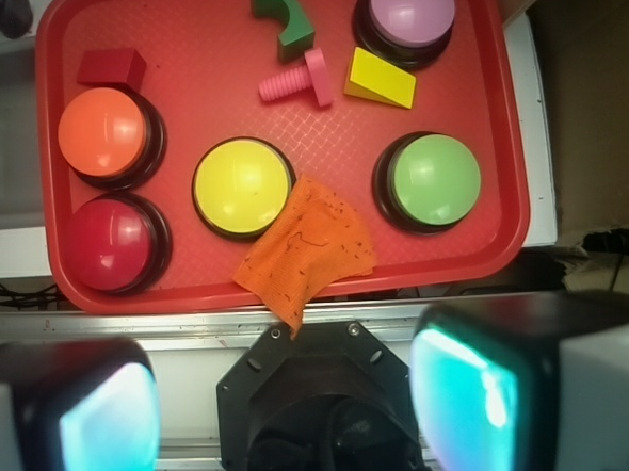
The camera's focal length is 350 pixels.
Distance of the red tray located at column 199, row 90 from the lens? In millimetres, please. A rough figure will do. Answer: 298
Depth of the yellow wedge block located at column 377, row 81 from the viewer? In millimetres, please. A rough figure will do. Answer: 293
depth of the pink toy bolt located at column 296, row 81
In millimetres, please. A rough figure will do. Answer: 285
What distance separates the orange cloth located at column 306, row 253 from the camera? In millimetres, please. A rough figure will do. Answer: 266
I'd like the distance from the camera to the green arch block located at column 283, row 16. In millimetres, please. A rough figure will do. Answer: 297
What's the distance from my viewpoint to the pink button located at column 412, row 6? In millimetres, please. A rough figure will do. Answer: 279
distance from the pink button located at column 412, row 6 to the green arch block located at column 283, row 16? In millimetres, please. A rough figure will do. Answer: 108
